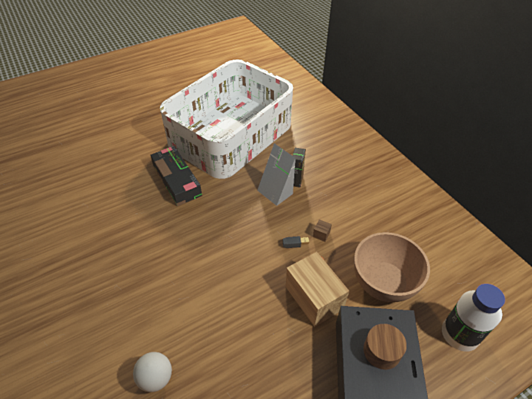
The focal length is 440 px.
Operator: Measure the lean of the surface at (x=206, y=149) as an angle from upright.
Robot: 0°.
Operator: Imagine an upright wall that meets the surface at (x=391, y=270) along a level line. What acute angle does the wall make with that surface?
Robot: 90°.
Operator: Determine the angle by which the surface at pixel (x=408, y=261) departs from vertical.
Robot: 24°.
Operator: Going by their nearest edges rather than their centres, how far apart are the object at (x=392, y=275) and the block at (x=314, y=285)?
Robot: 0.024 m.
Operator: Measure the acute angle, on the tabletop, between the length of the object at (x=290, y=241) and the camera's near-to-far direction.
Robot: 84°.
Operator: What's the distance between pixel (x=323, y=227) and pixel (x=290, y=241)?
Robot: 0.053 m.
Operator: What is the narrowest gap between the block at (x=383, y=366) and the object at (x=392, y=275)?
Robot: 0.017 m.
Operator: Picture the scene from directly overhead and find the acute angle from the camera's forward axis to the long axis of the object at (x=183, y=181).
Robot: 31°.
